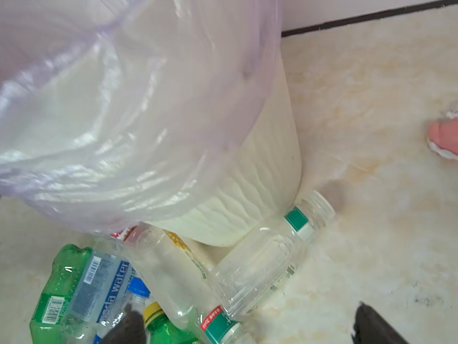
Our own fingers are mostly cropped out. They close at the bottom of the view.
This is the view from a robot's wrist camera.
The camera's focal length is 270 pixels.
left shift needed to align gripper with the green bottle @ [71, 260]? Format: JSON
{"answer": true}
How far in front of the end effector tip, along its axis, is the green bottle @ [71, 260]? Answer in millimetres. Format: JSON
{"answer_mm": 238}
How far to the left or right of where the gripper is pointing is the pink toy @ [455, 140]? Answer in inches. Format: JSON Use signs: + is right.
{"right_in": 9.3}
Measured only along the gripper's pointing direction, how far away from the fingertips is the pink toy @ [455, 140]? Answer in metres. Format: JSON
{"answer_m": 0.231}
